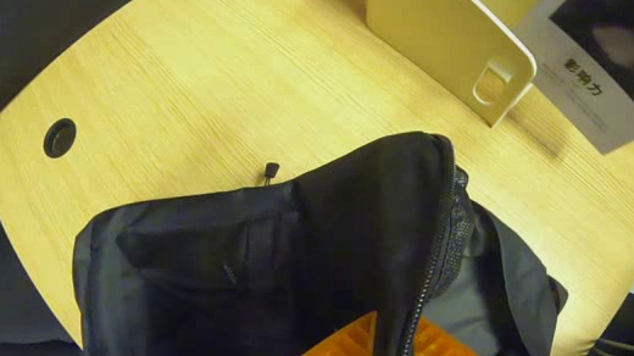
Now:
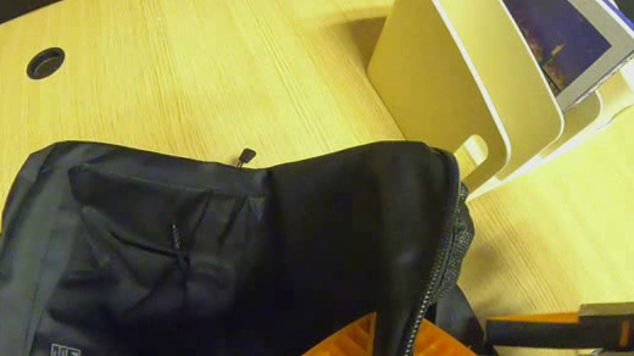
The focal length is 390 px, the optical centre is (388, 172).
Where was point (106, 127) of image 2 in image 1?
[151, 171]
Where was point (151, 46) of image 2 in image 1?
[154, 77]
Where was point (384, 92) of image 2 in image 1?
[393, 40]
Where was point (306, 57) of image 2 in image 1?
[305, 34]
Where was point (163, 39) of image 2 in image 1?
[162, 66]
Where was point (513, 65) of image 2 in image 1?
out of view
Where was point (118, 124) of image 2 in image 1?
[162, 160]
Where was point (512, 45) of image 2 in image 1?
out of view
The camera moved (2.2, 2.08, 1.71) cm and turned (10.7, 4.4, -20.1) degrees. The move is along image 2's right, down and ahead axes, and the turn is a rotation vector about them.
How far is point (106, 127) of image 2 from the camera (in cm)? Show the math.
In image 1: (151, 171)
Lens distortion: too large to triangulate
Estimated depth: about 33.4 cm
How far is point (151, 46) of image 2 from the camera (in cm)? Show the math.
In image 1: (154, 77)
Lens distortion: too large to triangulate
Estimated depth: about 39.3 cm
